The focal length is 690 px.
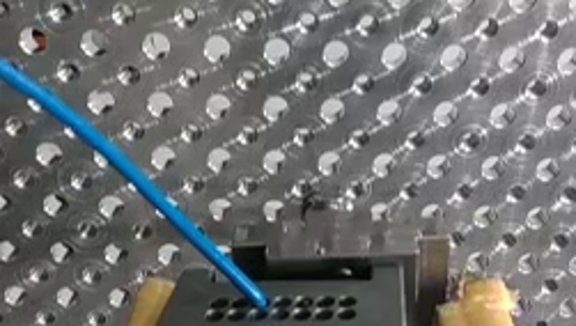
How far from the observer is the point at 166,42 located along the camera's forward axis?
0.808ft

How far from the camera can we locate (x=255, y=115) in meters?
0.256

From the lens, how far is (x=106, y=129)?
258mm

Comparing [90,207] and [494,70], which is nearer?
[494,70]

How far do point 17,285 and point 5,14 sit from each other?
10.6cm

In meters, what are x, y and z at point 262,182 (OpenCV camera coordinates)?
(-0.010, 0.008, 0.266)

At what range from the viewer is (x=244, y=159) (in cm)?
26.3

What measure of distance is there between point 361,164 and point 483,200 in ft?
0.165

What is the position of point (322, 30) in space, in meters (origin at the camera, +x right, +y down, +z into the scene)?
(0.012, -0.046, 0.244)

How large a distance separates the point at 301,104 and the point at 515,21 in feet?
0.263

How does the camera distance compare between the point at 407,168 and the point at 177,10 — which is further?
the point at 407,168

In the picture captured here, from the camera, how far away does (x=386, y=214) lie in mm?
270

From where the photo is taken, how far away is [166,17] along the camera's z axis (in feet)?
0.797

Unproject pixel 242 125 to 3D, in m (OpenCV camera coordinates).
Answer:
(-0.017, -0.014, 0.258)

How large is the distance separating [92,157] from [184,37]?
58 millimetres

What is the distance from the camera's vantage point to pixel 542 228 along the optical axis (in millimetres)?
270

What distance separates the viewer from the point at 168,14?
0.243m

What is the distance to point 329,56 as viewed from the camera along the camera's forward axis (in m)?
0.248

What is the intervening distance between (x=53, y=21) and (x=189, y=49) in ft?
0.151

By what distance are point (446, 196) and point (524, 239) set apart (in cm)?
3.8

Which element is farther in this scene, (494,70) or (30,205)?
(30,205)
